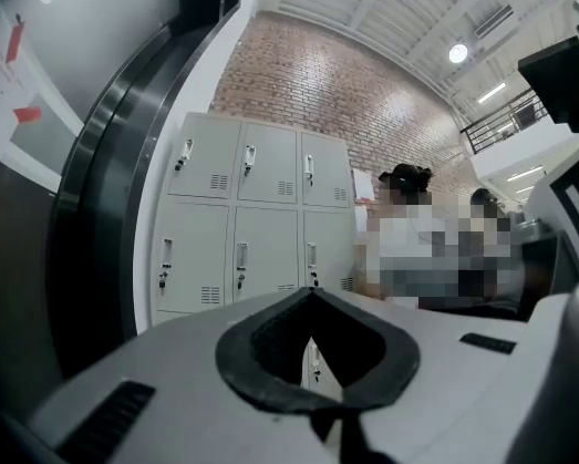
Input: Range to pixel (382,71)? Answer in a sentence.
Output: Looking through the camera, pixel (382,71) is about 194.6 centimeters away.
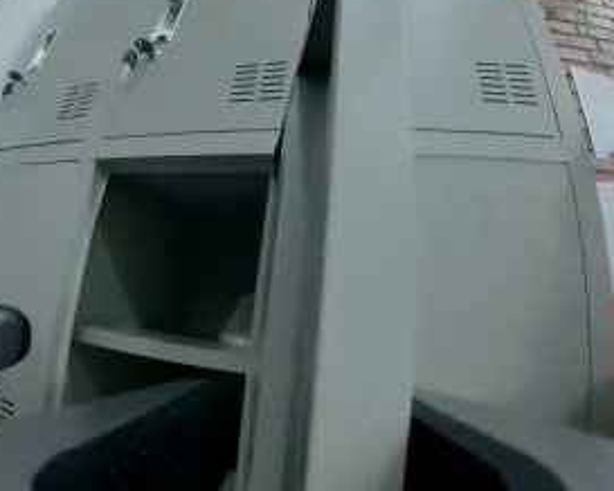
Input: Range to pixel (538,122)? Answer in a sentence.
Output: Looking through the camera, pixel (538,122) is about 30.4 centimeters away.
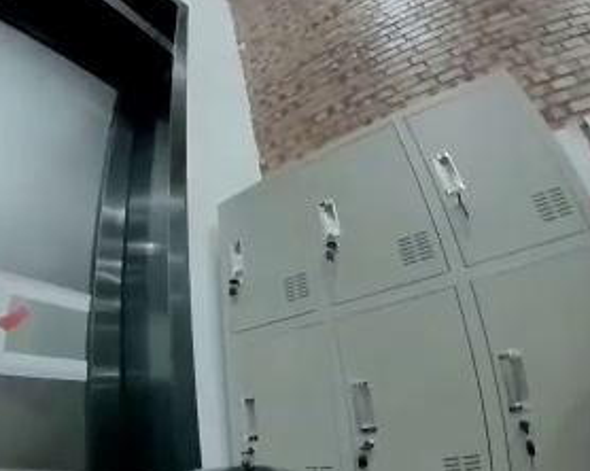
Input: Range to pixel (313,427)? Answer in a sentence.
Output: Looking through the camera, pixel (313,427) is about 60.0 centimeters away.
